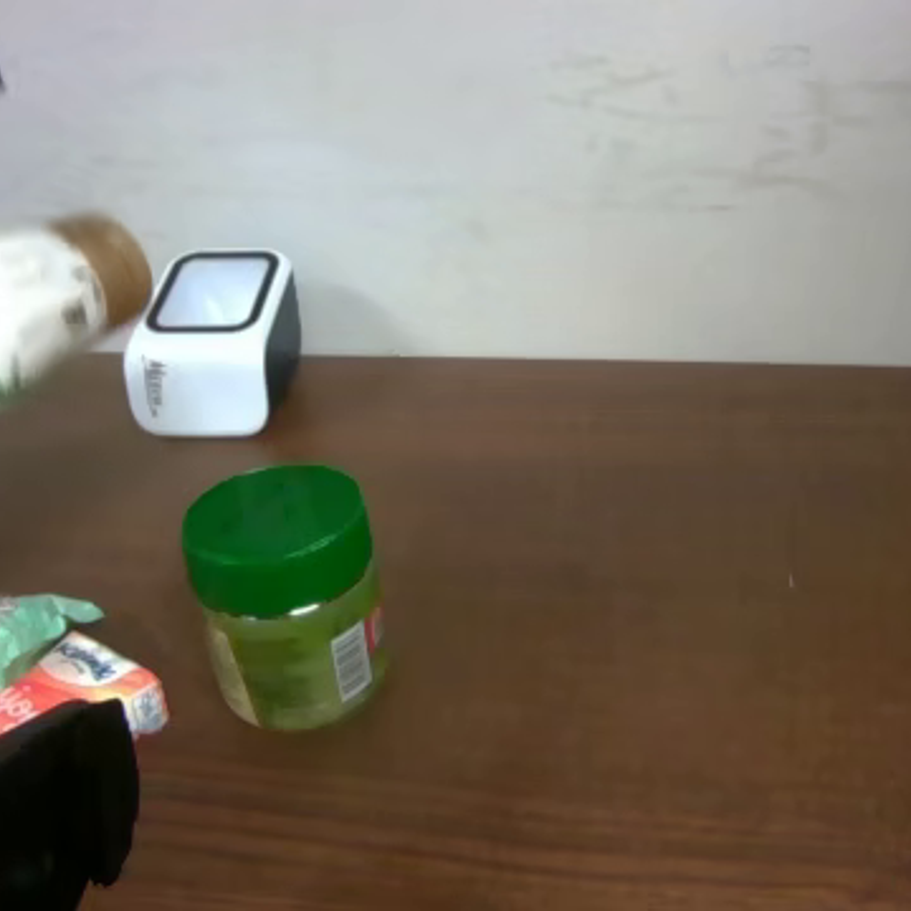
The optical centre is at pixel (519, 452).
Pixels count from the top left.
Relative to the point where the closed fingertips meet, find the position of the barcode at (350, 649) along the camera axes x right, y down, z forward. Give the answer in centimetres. (-6.2, 3.8, 21.0)
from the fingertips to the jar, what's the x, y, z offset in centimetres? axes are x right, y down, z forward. (-8.5, -0.8, 19.5)
